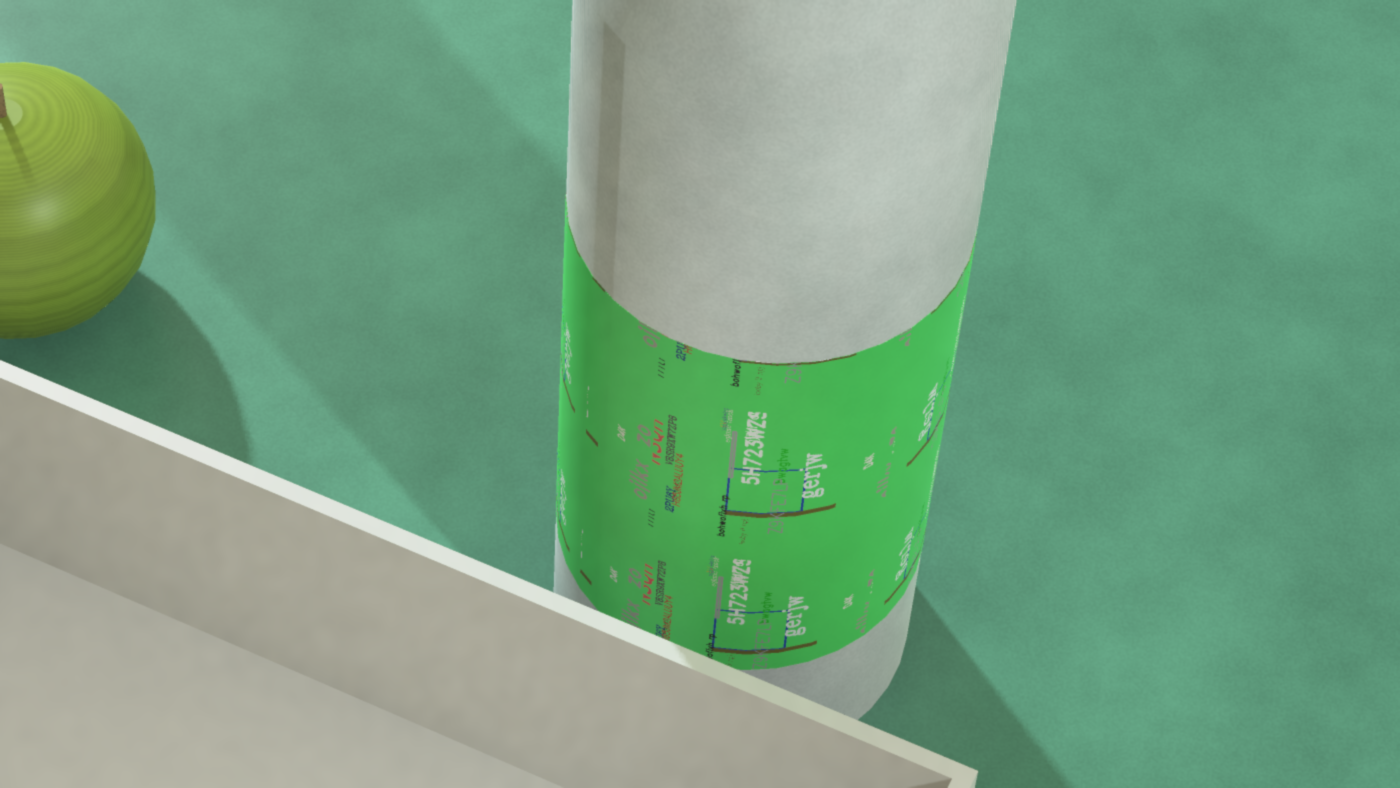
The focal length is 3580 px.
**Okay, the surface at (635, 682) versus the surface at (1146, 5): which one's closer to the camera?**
the surface at (635, 682)

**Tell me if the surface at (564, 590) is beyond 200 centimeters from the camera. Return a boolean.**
false

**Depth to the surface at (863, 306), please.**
approx. 72.8 centimeters

